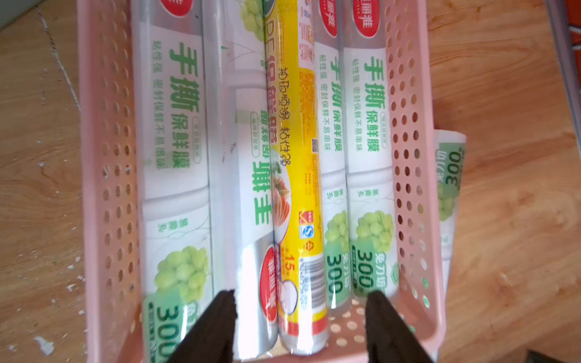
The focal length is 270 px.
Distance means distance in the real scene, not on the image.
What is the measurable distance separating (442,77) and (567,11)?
10.25 inches

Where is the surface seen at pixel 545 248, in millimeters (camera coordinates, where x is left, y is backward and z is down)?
(-318, -334, 77)

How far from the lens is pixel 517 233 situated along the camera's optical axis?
326 mm

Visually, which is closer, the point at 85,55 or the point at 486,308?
the point at 85,55

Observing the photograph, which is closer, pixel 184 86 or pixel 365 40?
pixel 184 86

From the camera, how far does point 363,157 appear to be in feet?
0.78

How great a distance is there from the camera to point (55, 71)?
237mm

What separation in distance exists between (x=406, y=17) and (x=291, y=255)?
0.684 feet

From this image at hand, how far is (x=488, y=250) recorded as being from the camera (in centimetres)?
32.1

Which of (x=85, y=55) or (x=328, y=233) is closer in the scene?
(x=85, y=55)

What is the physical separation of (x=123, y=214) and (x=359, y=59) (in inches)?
9.03

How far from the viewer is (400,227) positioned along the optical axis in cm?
25.7

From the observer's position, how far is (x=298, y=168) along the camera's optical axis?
19.9 centimetres

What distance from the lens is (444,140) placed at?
248 millimetres

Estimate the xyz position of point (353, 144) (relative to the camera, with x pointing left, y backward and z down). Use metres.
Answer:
(-0.056, -0.235, -0.032)

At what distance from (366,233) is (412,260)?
4.8cm

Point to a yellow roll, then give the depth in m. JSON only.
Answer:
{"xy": [295, 127], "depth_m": 0.196}

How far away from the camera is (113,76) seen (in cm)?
19.5
